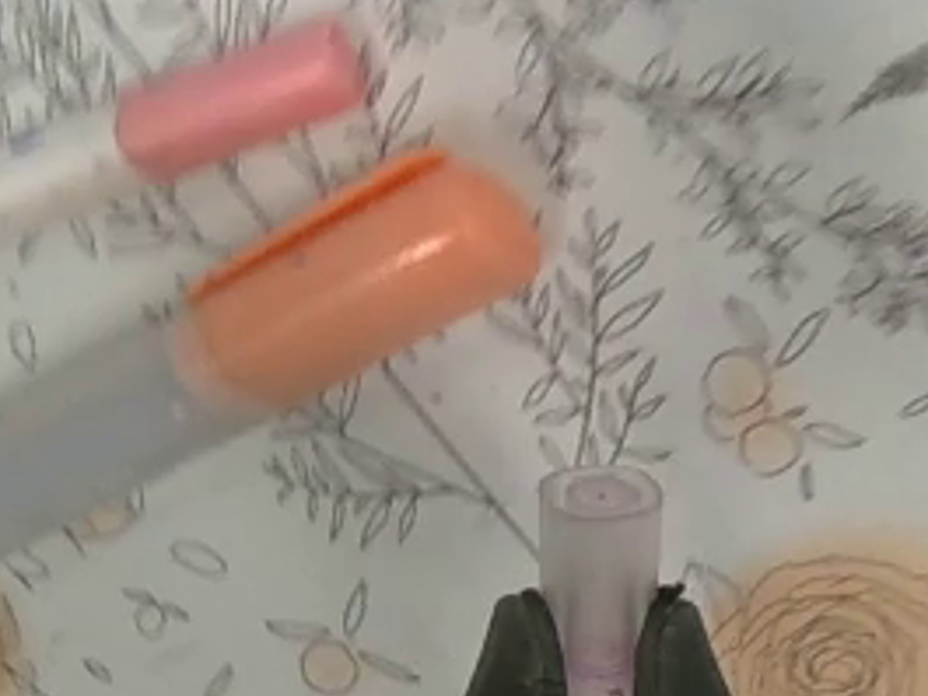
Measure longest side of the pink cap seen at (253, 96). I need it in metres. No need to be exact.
0.03 metres
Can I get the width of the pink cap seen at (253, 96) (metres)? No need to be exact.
0.01 metres
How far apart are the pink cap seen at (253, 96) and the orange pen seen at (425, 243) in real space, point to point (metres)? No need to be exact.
0.03 metres
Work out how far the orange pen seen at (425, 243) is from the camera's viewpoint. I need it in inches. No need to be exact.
7 inches
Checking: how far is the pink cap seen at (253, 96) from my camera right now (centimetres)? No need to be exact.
17 centimetres
